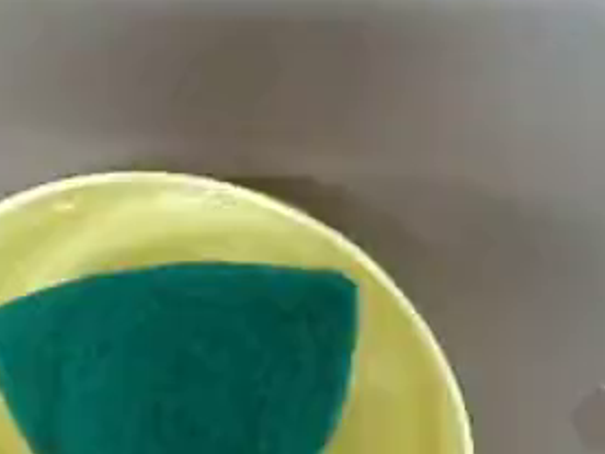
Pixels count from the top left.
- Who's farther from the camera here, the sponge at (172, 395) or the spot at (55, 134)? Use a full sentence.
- In this photo, of the sponge at (172, 395) and the spot at (55, 134), the more distant one is the spot at (55, 134).
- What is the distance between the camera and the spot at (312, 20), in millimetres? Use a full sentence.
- The camera sees the spot at (312, 20) at a depth of 182 millimetres.
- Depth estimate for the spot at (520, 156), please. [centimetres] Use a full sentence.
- Relative to the camera, the spot at (520, 156) sits at a depth of 18.7 centimetres.
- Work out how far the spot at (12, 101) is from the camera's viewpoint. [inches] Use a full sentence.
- The distance from the camera to the spot at (12, 101) is 7.4 inches.
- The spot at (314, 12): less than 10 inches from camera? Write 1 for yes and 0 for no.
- 1
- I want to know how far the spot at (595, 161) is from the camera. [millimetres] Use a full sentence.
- The range from the camera to the spot at (595, 161) is 186 millimetres.
